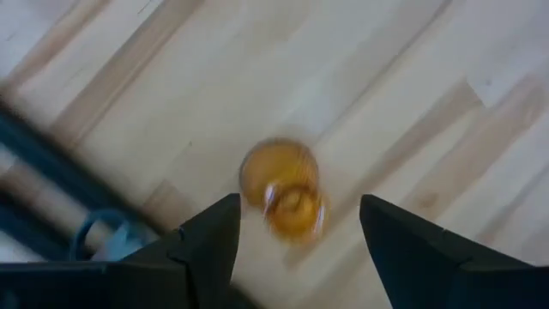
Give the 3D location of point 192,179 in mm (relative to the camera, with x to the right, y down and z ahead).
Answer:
(-71, 19, 233)

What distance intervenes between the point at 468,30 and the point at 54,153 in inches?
14.13

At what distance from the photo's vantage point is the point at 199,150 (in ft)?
0.754

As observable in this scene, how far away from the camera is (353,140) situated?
24.5 centimetres

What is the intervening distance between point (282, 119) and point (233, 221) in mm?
154

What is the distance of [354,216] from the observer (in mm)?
256

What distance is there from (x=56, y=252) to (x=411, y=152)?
30.5 cm

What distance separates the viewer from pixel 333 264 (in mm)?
262

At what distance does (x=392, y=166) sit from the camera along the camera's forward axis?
25.4 centimetres

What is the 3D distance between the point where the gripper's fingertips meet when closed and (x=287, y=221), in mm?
111

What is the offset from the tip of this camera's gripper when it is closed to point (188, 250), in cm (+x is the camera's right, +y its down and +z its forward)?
(-3.0, 0.2, -4.6)

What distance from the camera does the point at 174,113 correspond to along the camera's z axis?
223mm

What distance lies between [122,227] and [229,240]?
0.544 ft

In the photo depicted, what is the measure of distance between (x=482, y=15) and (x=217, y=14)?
0.230m

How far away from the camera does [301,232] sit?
22.3 cm

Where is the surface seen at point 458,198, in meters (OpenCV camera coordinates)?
(0.175, 0.040, 0.266)

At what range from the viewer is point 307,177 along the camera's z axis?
0.734ft

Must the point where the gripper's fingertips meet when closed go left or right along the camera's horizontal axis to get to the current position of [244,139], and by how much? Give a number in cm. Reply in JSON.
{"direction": "left", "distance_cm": 3.7}

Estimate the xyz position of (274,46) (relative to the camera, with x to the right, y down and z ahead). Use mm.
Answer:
(-2, -89, 224)

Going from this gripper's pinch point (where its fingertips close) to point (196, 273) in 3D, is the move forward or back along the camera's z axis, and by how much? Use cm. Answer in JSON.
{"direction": "back", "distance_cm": 4.7}

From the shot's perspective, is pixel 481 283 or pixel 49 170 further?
pixel 49 170

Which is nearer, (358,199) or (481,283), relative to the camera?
(481,283)

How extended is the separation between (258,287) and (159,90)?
192mm

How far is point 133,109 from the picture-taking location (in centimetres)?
21.8
